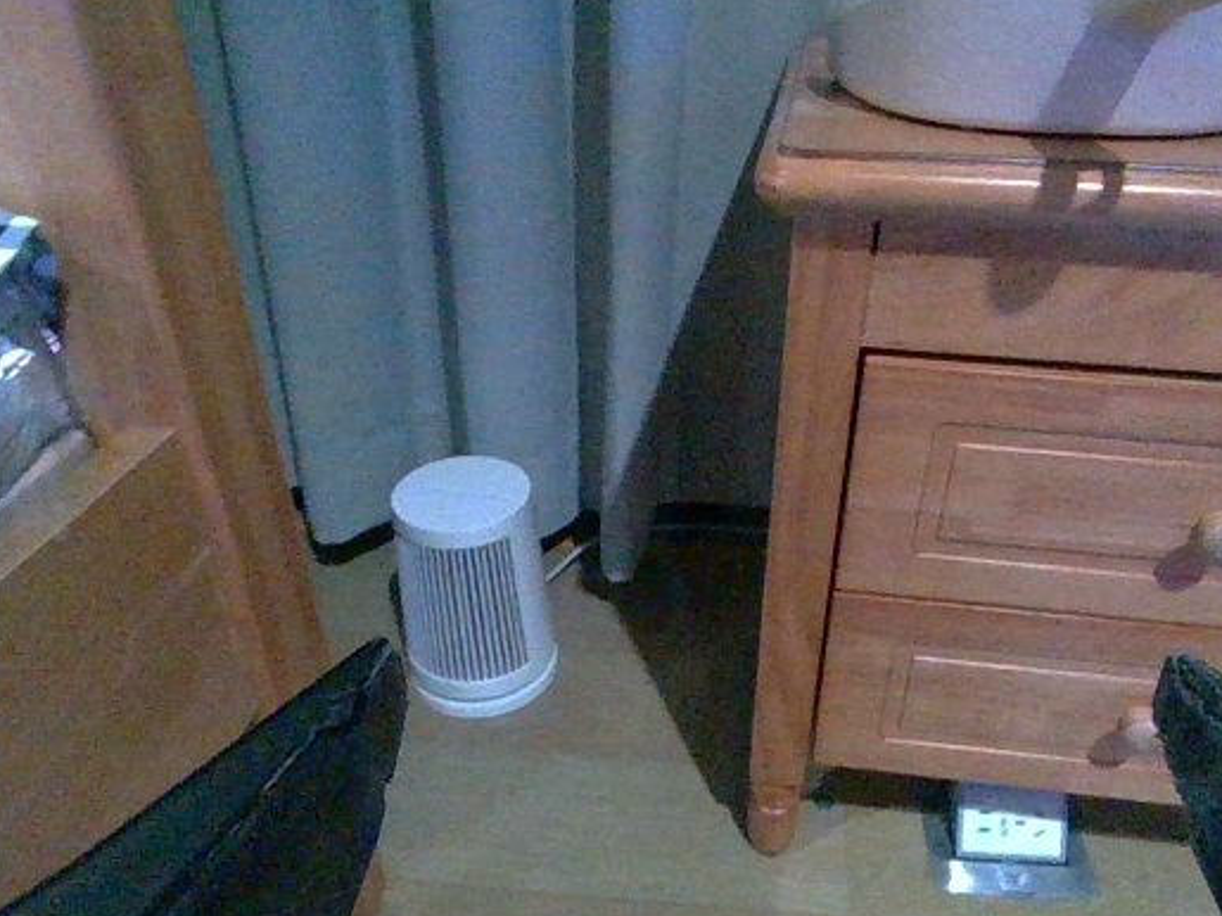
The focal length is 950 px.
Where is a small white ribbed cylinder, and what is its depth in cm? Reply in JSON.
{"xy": [475, 584], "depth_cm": 75.5}
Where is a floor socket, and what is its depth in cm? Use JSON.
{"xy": [1009, 829], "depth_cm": 66.6}
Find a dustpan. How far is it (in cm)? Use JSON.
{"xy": [1052, 55], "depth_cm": 40.0}
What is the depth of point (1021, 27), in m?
0.400
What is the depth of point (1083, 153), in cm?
40.0
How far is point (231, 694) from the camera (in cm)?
43.3
